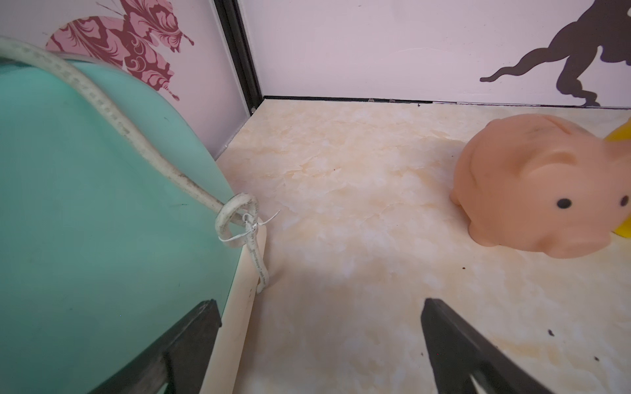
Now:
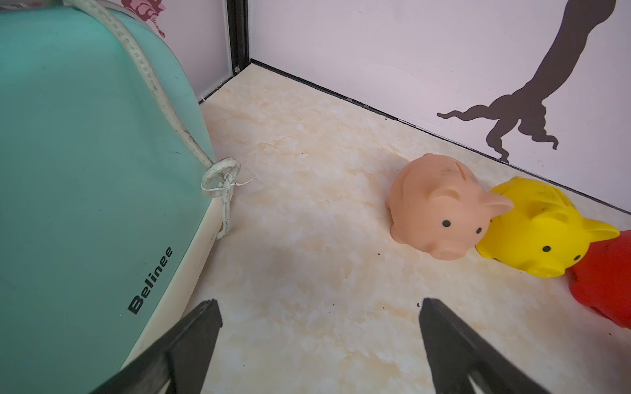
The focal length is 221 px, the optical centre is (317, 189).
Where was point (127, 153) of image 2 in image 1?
[109, 222]
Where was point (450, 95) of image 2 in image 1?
[491, 53]
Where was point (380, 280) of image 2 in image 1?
[479, 304]
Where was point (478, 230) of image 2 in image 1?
[623, 201]
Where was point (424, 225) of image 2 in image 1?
[525, 213]
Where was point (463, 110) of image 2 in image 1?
[514, 64]
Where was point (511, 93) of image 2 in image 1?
[576, 19]
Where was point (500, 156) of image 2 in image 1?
[584, 101]
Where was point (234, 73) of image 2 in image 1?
[250, 114]
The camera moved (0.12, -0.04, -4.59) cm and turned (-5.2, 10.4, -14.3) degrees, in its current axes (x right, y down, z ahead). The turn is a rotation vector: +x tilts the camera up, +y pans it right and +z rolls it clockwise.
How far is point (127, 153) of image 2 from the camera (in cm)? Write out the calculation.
Match in image 1: (109, 222)
Lens distortion: small
Corrected for the turn = (109, 222) rotated by (5.2, -10.4, 14.3) degrees = (17, 137)
Parallax in x = 17 - 127 = -110 px
Pixels from centre = 17 - 317 = -300 px
Depth = (focal length * move right - pixels from centre * move ahead) / parallax = (221 * 0.12 - (-300) * (-4.59)) / (-110) = (26.52 - 1377) / (-110) = -1350.48 / (-110) = 12.3 cm
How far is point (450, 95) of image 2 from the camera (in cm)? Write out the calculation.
Match in image 1: (491, 53)
Lens distortion: small, but non-square pixels can throw off triangulation
Depth: about 45.8 cm
